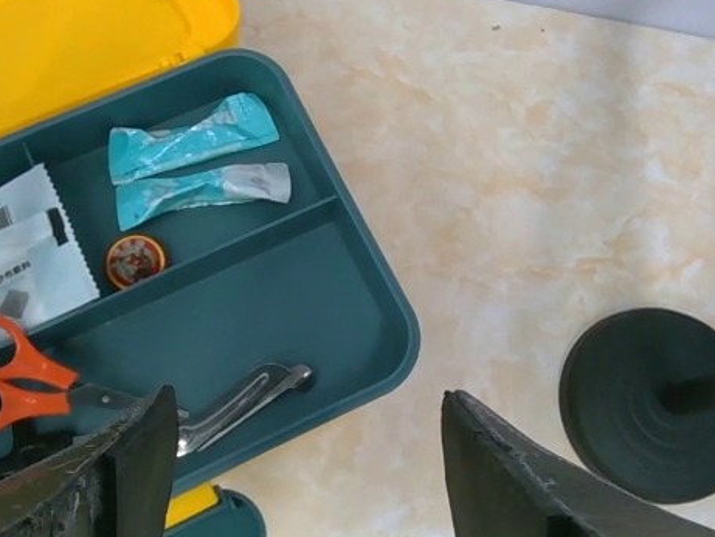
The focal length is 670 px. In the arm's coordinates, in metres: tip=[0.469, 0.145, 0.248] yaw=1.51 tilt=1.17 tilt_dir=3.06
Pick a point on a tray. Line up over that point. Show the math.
Tray: at (278, 287)
Spot straight below the gripper: (294, 471)
Offset right in the image ≈ -0.009 m
Offset up in the image ≈ 0.068 m
Image right, in the arm's axes = (cos(yaw), sin(yaw)) = (cos(1.51), sin(1.51)) = (0.061, 0.998)
Image up, in the arm's axes = (-sin(yaw), cos(yaw)) = (-0.998, 0.061)
Move = offset right × image right + offset up × image up = -0.009 × (0.061, 0.998) + 0.068 × (-0.998, 0.061) = (-0.068, -0.005) m
Goal = tip + move = (0.469, 0.145) + (-0.068, -0.005) = (0.401, 0.140) m
Length of the move = √((-0.068)² + (-0.005)²) = 0.068 m
Lined up before the move (within 0.02 m)? 0.068 ≥ 0.02, so no
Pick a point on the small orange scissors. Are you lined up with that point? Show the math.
Small orange scissors: at (27, 404)
Spot straight below the gripper: (294, 471)
Offset right in the image ≈ -0.101 m
Offset up in the image ≈ 0.015 m
Image right, in the arm's axes = (cos(yaw), sin(yaw)) = (cos(1.51), sin(1.51)) = (0.061, 0.998)
Image up, in the arm's axes = (-sin(yaw), cos(yaw)) = (-0.998, 0.061)
Move = offset right × image right + offset up × image up = -0.101 × (0.061, 0.998) + 0.015 × (-0.998, 0.061) = (-0.021, -0.100) m
Goal = tip + move = (0.469, 0.145) + (-0.021, -0.100) = (0.448, 0.045) m
Length of the move = √((-0.021)² + (-0.100)²) = 0.102 m
Lined up (within 0.02 m)? 0.102 ≥ 0.02, so no
